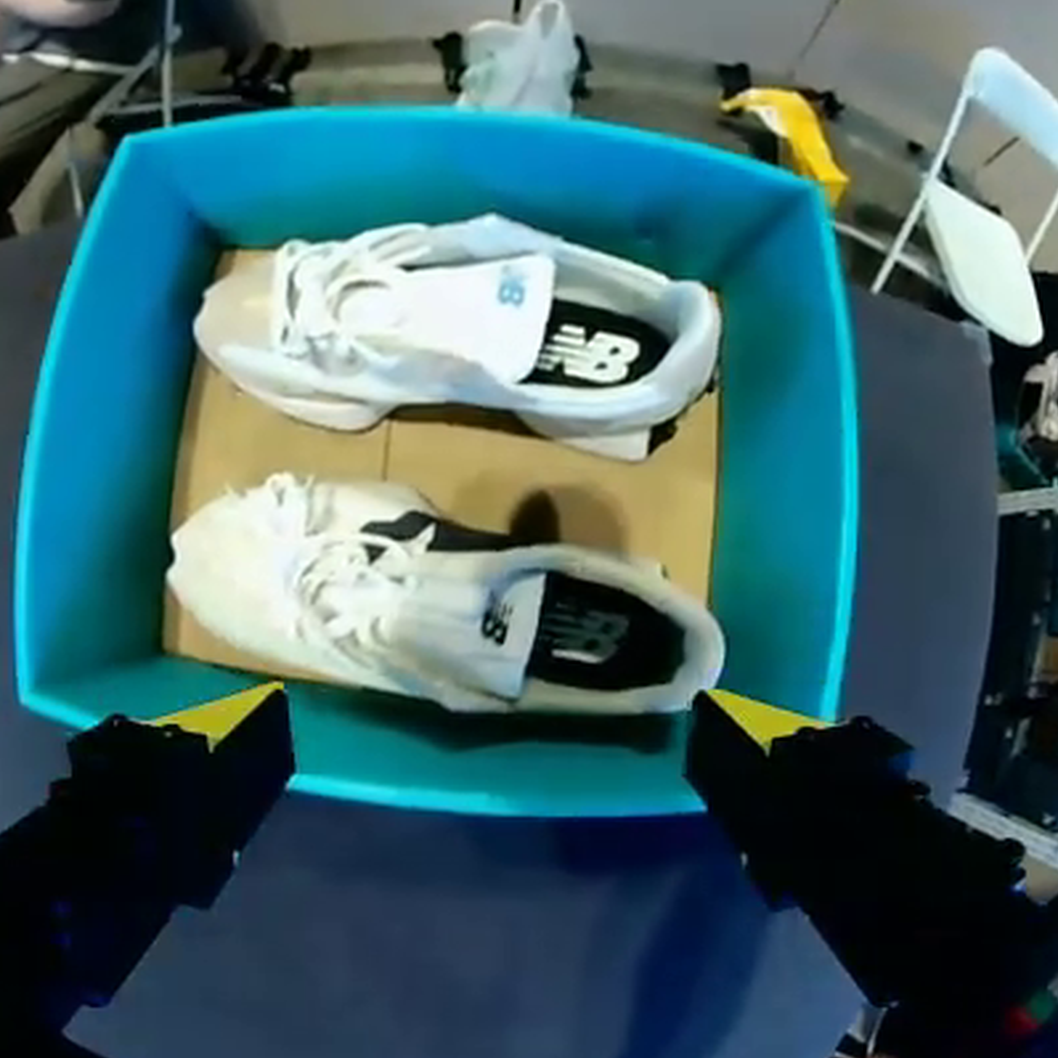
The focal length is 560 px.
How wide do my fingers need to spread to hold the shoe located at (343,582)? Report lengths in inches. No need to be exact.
I'd estimate 3 in.
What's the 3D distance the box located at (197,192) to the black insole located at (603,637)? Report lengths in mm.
350 mm or so.
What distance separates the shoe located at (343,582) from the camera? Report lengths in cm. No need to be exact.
23 cm from the camera.
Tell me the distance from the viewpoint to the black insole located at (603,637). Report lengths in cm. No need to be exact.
The black insole located at (603,637) sits about 29 cm away.
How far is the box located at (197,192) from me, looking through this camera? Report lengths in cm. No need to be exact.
I'd estimate 27 cm.
